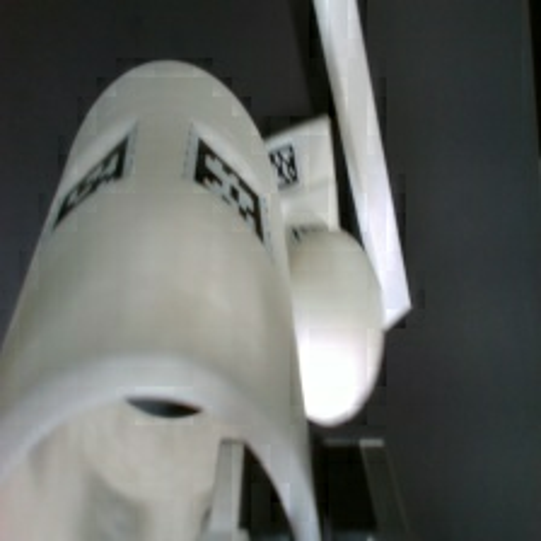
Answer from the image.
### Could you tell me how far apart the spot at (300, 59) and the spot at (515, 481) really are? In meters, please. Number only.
0.354

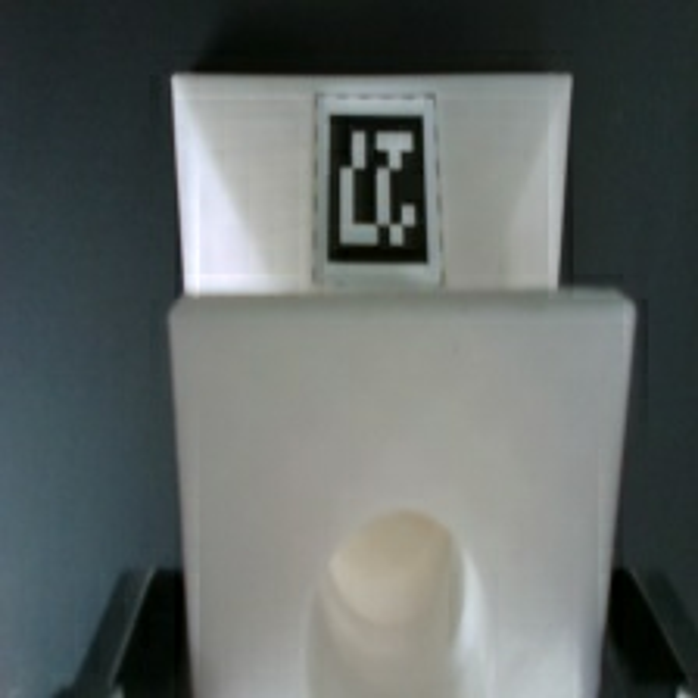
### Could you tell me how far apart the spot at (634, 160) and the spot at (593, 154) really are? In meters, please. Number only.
0.010

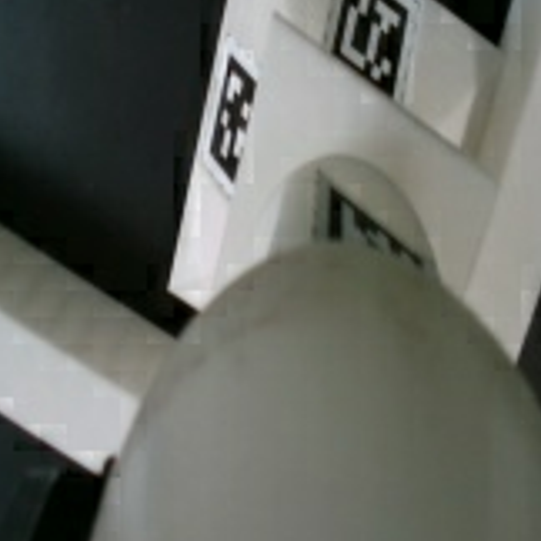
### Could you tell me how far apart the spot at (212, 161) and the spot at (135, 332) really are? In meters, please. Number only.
0.050

